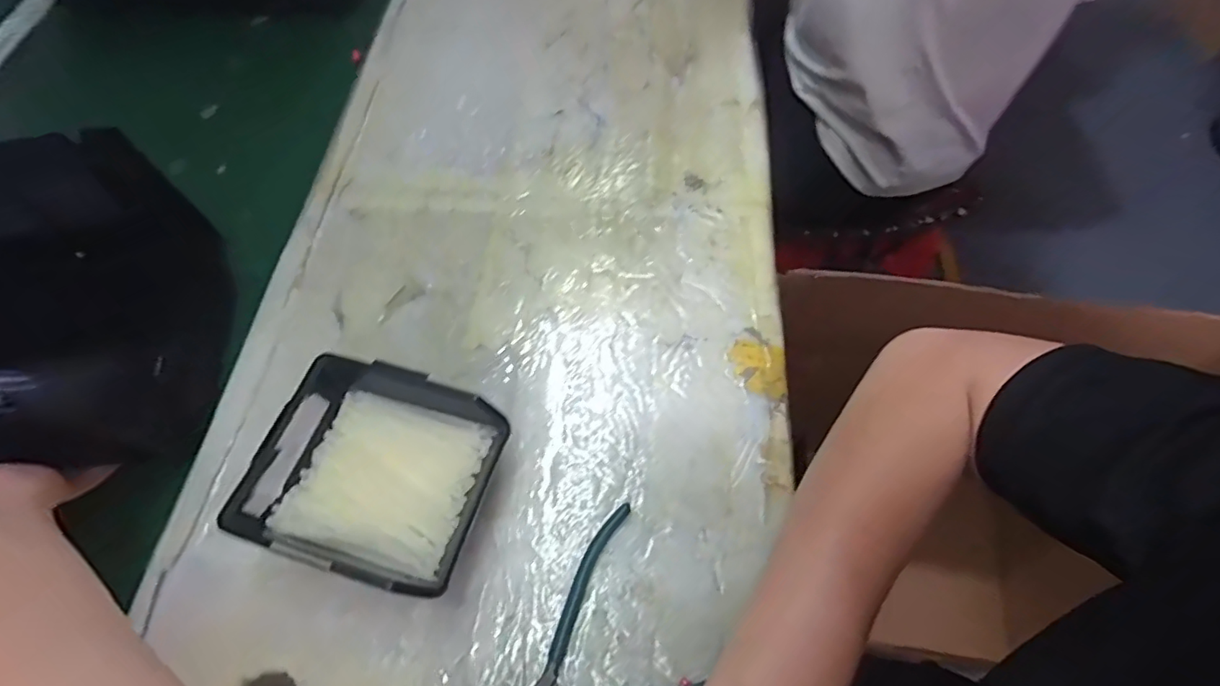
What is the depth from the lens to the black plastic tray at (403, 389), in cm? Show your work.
Opposite edges: (266, 433), (474, 518)
True size parallel to the image plane ≈ 14.7 cm
Size in pixels = √((474 − 266)² + (518 − 433)²) = 225 px
Focal length ≈ 570 px
Distance = focal length × true size / size in pixels = 570 × 14.7 / 225 = 37.2 cm
